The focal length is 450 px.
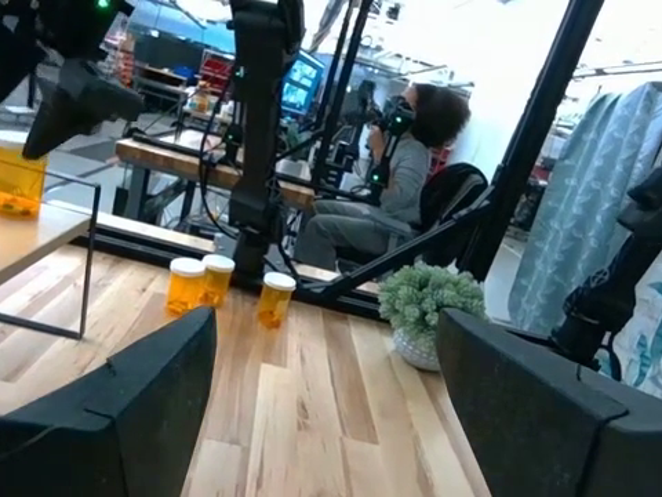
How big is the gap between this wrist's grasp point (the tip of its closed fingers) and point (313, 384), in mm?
430

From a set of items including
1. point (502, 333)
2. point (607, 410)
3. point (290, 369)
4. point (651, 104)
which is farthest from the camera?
point (651, 104)

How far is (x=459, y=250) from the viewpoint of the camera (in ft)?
2.368

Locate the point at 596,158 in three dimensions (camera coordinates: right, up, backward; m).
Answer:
(1.464, 0.500, -2.584)

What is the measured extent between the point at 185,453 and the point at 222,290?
54.4 centimetres

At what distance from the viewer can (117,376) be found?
6.7 centimetres

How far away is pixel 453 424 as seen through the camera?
0.526 m

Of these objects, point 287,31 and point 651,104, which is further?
point 651,104

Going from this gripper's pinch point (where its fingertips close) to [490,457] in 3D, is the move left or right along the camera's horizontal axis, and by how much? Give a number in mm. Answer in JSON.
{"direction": "right", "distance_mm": 29}

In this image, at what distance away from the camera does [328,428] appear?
452mm

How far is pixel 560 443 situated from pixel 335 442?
40.2 cm

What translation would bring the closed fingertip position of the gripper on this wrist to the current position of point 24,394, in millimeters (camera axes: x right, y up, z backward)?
(-269, -107, -256)

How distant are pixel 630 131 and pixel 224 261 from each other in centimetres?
252.5

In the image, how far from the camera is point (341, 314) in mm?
719

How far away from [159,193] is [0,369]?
1698mm

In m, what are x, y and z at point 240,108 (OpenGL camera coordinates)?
(-0.119, 0.183, -0.577)

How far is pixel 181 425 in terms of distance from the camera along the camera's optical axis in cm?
7.9

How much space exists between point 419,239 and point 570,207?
7.757 feet

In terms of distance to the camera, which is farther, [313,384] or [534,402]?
[313,384]

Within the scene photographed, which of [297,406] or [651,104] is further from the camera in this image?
[651,104]

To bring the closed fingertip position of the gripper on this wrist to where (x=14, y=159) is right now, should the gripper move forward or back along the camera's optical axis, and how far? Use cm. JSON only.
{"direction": "forward", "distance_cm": 23.5}

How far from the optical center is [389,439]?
46.6 cm

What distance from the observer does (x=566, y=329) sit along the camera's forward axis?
2.651 ft

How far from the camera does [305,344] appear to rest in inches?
23.48

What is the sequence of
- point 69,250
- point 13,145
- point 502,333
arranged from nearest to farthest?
point 502,333 → point 13,145 → point 69,250

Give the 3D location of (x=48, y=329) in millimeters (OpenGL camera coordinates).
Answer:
(-303, -87, -453)

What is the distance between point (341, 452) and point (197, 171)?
4.206 feet
